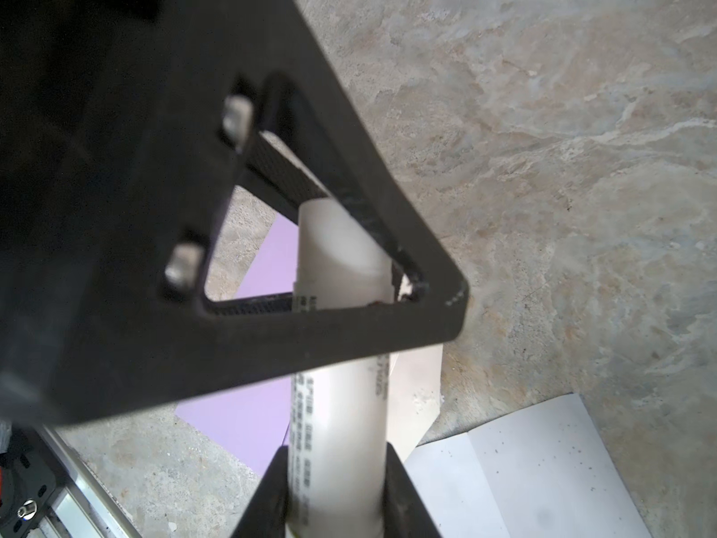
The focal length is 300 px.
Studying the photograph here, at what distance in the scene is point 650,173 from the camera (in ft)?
0.931

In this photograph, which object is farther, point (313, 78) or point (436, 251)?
point (436, 251)

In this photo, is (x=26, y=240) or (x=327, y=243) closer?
(x=26, y=240)

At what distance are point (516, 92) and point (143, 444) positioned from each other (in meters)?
0.473

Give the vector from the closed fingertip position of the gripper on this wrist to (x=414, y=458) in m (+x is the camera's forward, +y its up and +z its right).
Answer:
(0.145, -0.084, 0.054)

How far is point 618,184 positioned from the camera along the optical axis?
11.16 inches

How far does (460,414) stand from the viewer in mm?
244

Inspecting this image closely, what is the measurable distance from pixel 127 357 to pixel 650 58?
0.439 m

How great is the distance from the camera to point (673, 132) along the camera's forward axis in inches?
11.48

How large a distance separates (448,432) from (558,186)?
21.9 cm

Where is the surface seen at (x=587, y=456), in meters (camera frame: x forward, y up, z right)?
(0.229, -0.127, 0.164)

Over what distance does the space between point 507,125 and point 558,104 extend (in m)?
0.047

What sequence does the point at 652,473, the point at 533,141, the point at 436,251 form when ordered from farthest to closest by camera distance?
the point at 533,141 → the point at 652,473 → the point at 436,251

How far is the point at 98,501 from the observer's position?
0.244 m

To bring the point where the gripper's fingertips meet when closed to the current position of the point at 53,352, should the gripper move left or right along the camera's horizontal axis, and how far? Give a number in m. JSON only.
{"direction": "left", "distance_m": 0.022}

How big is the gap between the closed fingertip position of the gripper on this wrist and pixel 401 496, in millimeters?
32

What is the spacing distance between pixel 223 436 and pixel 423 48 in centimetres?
41.3

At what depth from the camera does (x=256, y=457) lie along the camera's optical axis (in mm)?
245

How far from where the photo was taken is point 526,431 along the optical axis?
0.236 meters

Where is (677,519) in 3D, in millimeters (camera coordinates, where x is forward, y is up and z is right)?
(217, -158, 214)

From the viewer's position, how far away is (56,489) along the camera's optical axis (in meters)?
0.242

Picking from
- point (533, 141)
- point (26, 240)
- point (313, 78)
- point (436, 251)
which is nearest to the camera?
point (26, 240)

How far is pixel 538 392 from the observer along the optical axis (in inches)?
9.61

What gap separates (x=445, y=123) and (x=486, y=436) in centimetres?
26.5

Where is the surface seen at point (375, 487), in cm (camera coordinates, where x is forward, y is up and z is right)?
(7.0, -4.9, 0.4)

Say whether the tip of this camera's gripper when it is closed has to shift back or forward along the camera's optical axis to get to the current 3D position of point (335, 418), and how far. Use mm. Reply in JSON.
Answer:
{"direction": "back", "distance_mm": 23}

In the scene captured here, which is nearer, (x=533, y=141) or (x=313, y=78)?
(x=313, y=78)
